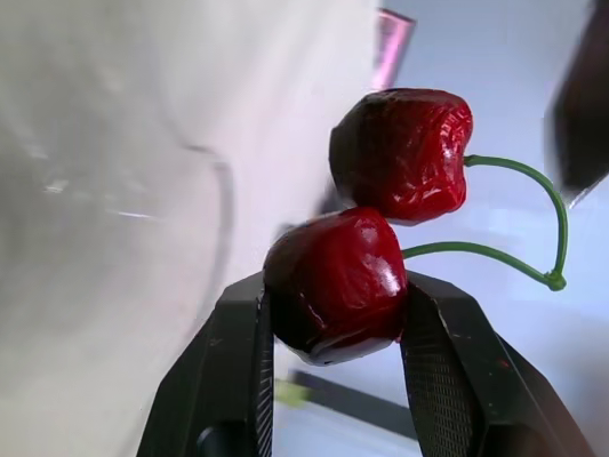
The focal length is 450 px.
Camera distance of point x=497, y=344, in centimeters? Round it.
Maybe 7 cm.
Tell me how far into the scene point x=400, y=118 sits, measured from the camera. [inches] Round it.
Looks like 4 in.
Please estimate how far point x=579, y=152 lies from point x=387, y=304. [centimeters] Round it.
They're about 9 cm apart.
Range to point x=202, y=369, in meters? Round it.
0.06 m or so.
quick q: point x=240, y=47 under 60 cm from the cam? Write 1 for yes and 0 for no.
1
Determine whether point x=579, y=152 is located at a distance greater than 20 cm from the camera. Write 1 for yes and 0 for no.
0
